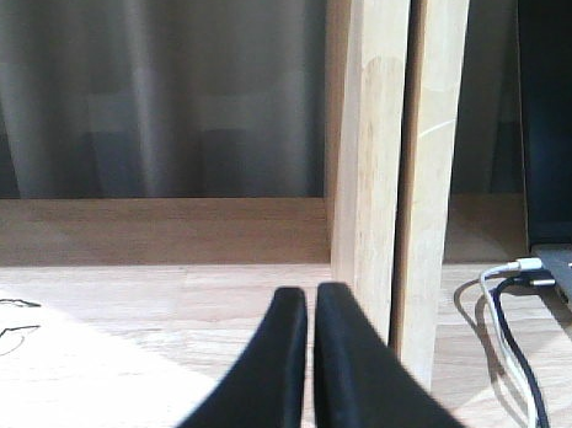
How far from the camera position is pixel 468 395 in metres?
0.356

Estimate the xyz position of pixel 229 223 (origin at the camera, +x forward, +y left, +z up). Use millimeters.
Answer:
(543, 50, -8)

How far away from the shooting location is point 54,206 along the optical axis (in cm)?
58.0

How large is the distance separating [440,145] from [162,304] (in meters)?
0.249

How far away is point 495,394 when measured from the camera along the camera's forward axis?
1.167 ft

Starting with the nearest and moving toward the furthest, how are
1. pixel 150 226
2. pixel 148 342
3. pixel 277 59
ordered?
pixel 148 342 < pixel 150 226 < pixel 277 59

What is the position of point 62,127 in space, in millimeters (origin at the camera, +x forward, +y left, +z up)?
(637, 231, 90)

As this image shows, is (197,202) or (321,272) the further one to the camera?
(197,202)

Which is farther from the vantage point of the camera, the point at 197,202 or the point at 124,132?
the point at 124,132

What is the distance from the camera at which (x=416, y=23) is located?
0.799 ft

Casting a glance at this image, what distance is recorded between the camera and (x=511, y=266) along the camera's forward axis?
1.489 ft

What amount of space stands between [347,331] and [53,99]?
1.963ft

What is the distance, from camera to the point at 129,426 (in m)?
0.339

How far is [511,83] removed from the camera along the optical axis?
1.949ft

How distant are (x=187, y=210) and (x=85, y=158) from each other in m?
0.158

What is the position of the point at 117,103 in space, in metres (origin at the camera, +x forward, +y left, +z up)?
(0.628, 0.173, 0.113)

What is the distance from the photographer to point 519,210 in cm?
56.3

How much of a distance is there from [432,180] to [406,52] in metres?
0.059

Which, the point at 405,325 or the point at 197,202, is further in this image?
the point at 197,202

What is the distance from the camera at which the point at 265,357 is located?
9.0cm

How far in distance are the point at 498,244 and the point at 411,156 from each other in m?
0.278

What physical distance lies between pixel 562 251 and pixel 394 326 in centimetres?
22.5

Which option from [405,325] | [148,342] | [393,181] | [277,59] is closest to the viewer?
[393,181]
